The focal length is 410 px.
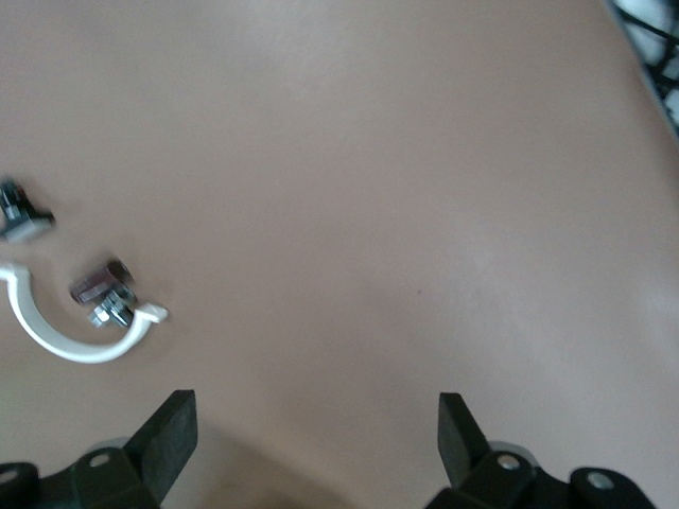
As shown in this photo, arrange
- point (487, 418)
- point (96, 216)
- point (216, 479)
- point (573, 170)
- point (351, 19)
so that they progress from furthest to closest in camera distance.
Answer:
point (216, 479) > point (487, 418) > point (96, 216) > point (573, 170) > point (351, 19)

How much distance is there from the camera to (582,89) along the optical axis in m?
0.415

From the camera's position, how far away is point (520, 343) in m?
0.493

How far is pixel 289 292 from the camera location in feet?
1.599

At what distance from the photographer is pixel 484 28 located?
40.3cm

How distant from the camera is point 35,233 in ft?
1.580

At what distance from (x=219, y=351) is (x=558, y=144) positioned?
17.97 inches

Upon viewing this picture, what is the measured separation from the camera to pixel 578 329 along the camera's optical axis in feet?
1.594

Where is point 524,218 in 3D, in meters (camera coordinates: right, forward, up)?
(0.201, 0.453, 0.044)

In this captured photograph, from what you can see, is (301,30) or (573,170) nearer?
(301,30)

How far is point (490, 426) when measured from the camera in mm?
527

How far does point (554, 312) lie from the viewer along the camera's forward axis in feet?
1.578

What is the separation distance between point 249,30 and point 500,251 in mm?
355

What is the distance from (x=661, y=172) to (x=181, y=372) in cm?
60.1

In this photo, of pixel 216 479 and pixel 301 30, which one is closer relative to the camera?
pixel 301 30

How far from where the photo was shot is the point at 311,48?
0.414 m

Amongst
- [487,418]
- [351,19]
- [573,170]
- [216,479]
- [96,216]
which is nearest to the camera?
[351,19]

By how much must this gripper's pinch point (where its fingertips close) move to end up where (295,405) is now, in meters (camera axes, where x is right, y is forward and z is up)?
(-0.051, 0.365, -0.127)

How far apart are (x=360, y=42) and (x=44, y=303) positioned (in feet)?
1.588

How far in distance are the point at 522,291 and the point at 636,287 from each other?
5.10 inches

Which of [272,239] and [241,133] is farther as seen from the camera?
[272,239]

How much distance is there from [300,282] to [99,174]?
0.844 ft

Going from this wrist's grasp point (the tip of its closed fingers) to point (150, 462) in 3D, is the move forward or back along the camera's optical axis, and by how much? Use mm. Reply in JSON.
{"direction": "back", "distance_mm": 47}

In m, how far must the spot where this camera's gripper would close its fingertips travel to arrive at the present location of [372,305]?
0.326

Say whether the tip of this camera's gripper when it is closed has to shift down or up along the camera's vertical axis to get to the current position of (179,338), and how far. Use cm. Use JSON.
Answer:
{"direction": "down", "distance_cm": 3.7}

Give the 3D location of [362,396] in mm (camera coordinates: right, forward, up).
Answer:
(25, 522, -174)

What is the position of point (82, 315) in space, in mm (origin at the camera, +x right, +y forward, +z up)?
(-325, 508, -70)
